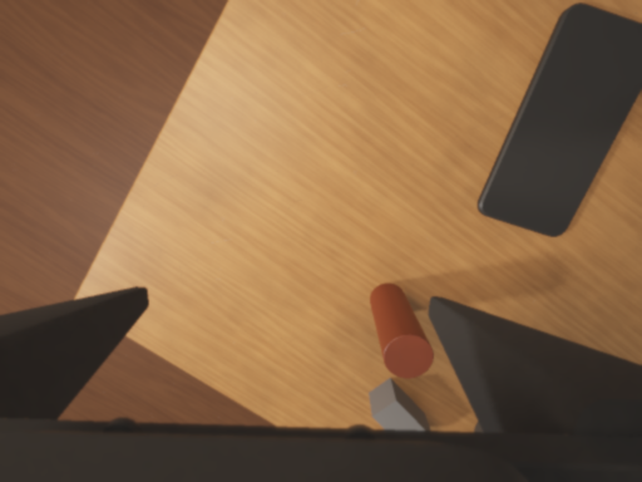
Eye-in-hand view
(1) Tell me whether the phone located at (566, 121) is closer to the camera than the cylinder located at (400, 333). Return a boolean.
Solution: false
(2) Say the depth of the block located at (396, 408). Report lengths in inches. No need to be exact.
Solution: 11 inches
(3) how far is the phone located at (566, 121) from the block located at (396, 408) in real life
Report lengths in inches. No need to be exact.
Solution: 11 inches
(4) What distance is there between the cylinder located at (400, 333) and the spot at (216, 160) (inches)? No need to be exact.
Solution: 8 inches
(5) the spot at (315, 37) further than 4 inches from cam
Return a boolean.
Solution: true
